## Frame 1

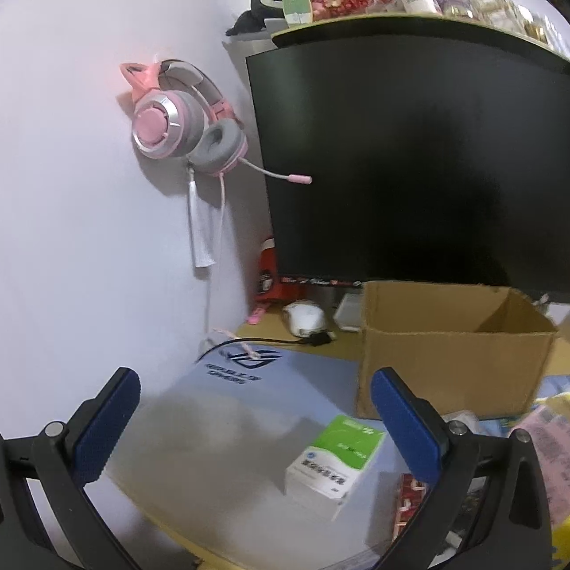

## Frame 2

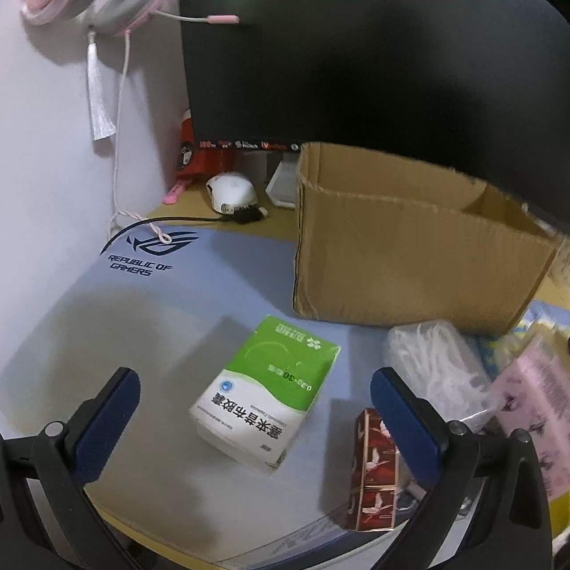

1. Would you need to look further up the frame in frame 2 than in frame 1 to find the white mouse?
yes
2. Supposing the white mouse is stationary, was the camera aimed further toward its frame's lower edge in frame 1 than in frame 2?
no
